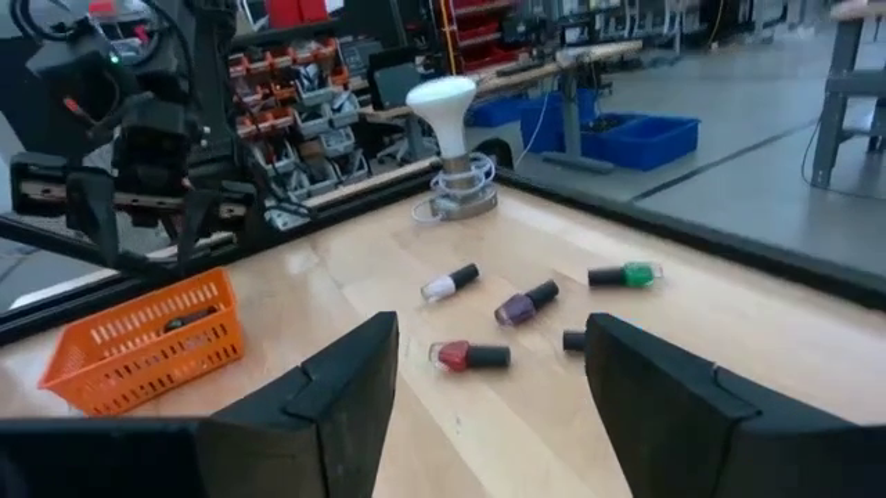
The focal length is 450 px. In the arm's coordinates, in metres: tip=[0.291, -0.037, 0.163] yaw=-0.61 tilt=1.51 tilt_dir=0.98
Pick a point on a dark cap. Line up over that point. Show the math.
Dark cap: pixel (487, 357)
Spot straight below the gripper: below the image
Error right in the image ~ -0.016 m
Error up in the image ~ 0.180 m
Image right, in the arm's axes = (cos(yaw), sin(yaw)) = (cos(-0.61), sin(-0.61)) = (0.820, -0.573)
Image up, in the arm's axes = (-sin(yaw), cos(yaw)) = (0.573, 0.820)
Move = error right * image right + error up * image up = -0.016 * (0.820, -0.573) + 0.180 * (0.573, 0.820) = (0.090, 0.157) m
New position = tip + move = (0.291, -0.037) + (0.090, 0.157) = (0.381, 0.120) m
Length of the move = sqrt(0.090**2 + 0.157**2) = 0.181 m
Lined up already (within 0.02 m)? 0.181 >= 0.02, so no
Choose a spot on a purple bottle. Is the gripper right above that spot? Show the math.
Purple bottle: pixel (523, 305)
Spot straight below the gripper: below the image
Error right in the image ~ 0.020 m
Error up in the image ~ 0.236 m
Image right, in the arm's axes = (cos(yaw), sin(yaw)) = (cos(-0.61), sin(-0.61)) = (0.820, -0.573)
Image up, in the arm's axes = (-sin(yaw), cos(yaw)) = (0.573, 0.820)
Move = error right * image right + error up * image up = 0.020 * (0.820, -0.573) + 0.236 * (0.573, 0.820) = (0.152, 0.182) m
New position = tip + move = (0.291, -0.037) + (0.152, 0.182) = (0.443, 0.145) m
Length of the move = sqrt(0.152**2 + 0.182**2) = 0.237 m
Lined up (within 0.02 m)? 0.237 >= 0.02, so no
